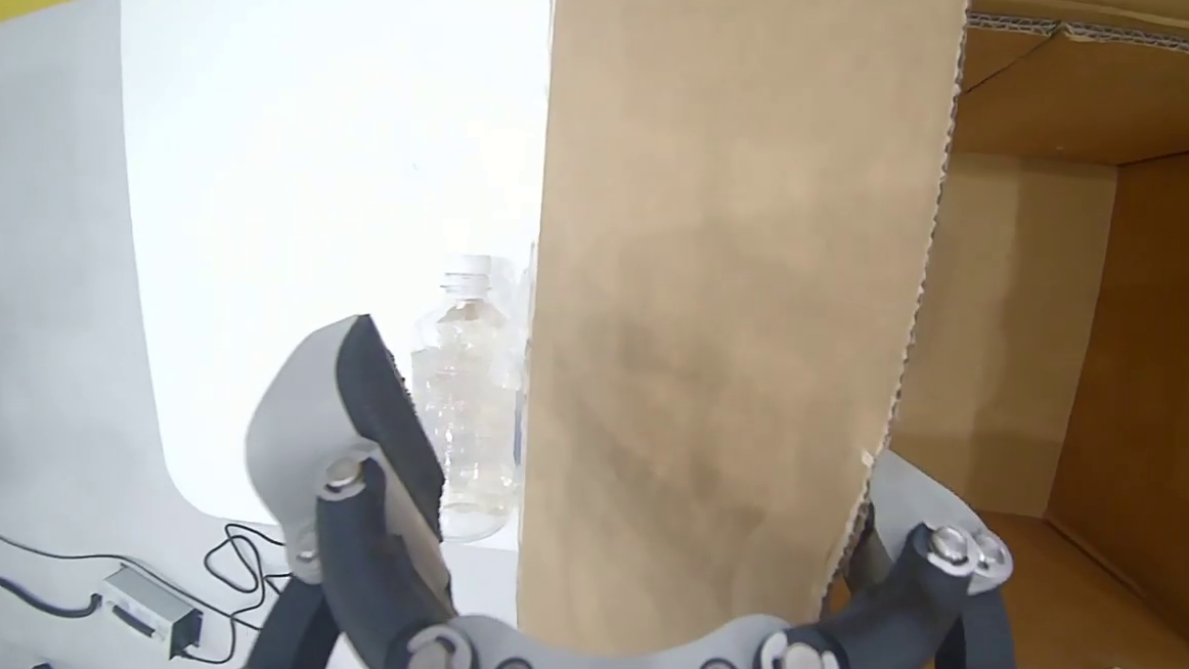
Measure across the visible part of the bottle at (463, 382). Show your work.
True span ≈ 19.8 cm
Endpoints: (447, 272), (486, 536)
Span in pixels = √((486 - 447)² + (536 - 272)²) = 267 px
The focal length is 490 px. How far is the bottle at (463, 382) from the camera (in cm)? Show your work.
Distance = focal length × true span / span in pixels = 490 × 19.8 / 267 = 36.3 cm
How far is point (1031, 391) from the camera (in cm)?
29.8
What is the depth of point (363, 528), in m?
0.069
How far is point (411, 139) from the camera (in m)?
0.326
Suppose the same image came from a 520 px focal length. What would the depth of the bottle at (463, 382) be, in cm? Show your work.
Distance = focal length × true span / span in pixels = 520 × 19.8 / 267 = 38.6 cm
